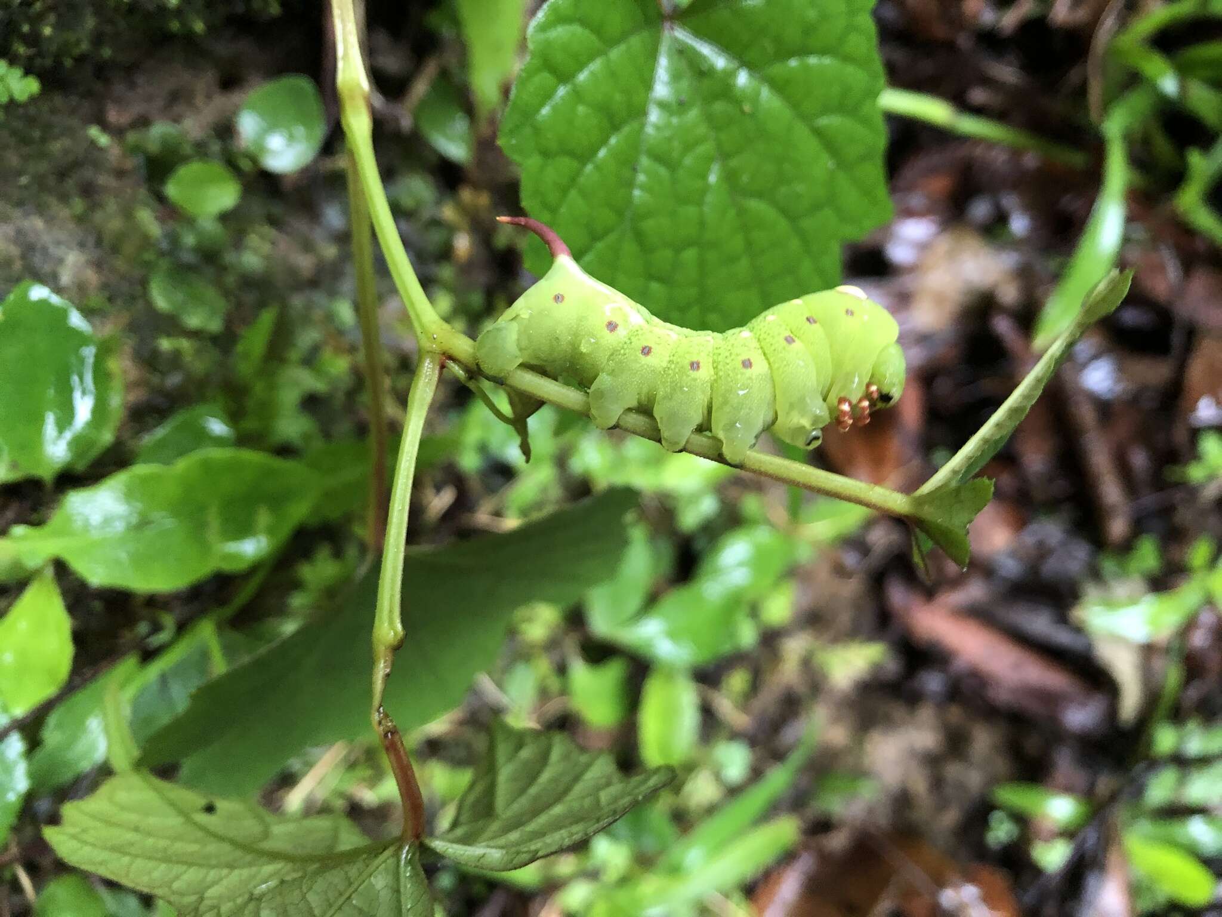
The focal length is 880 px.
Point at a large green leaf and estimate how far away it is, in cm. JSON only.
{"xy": [423, 667], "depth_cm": 14.2}
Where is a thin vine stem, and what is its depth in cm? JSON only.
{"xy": [368, 344], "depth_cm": 13.6}
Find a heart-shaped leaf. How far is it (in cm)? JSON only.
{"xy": [538, 799], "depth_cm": 11.3}
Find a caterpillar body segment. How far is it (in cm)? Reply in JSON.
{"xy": [703, 365], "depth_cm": 11.3}
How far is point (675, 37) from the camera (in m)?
0.13
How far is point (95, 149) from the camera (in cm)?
14.7
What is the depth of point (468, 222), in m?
0.21
